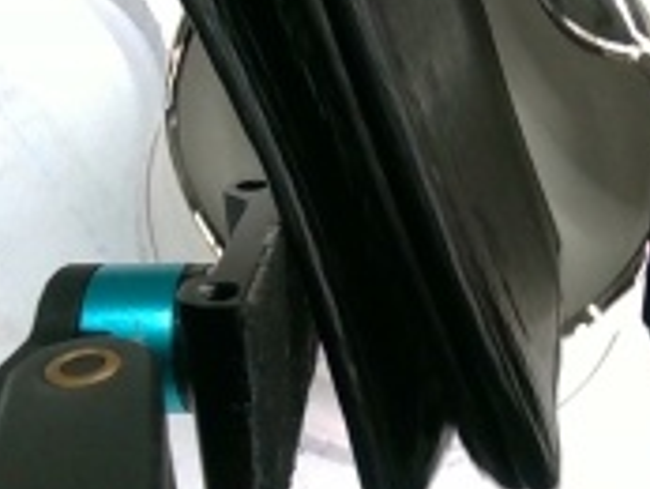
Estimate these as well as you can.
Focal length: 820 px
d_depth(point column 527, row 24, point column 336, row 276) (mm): 113
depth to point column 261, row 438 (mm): 87
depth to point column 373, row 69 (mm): 80
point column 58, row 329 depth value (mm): 89
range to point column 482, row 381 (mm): 89
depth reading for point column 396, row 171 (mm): 83
